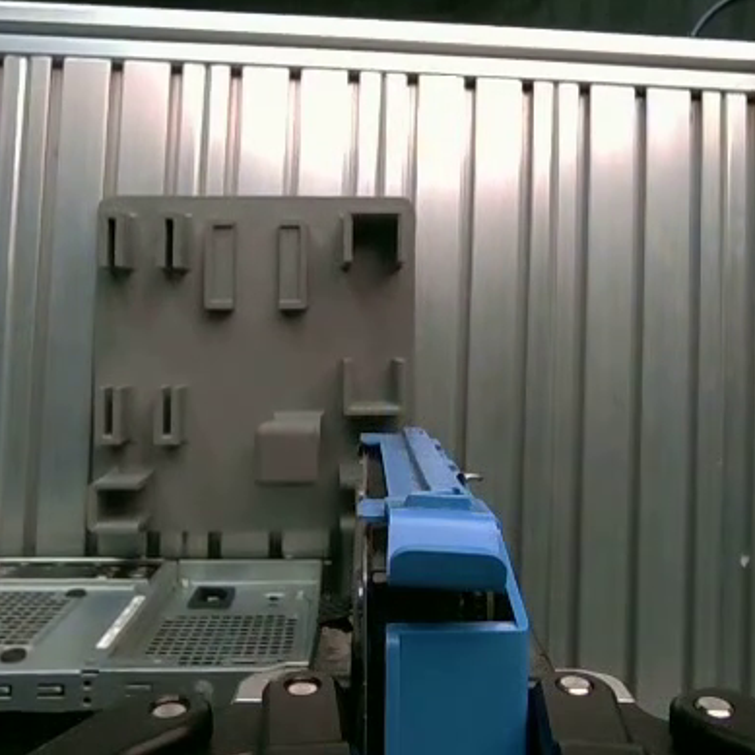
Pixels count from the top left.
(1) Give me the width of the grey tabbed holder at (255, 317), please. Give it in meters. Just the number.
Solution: 0.20
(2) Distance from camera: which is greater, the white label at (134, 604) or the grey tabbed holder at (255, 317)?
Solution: grey tabbed holder
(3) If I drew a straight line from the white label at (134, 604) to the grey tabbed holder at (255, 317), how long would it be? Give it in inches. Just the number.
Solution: 7
